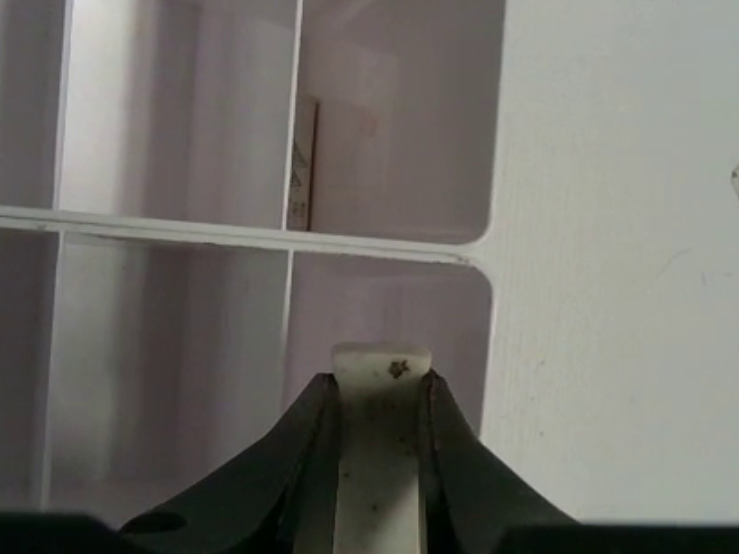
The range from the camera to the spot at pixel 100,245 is 264 mm.
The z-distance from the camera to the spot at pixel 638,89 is 386 mm.
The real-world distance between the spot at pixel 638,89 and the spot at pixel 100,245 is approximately 289 mm.
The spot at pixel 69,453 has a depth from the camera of 260 mm.
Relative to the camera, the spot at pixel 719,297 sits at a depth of 421 mm.
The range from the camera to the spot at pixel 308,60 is 291 mm.
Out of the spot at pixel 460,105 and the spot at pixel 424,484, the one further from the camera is the spot at pixel 460,105.
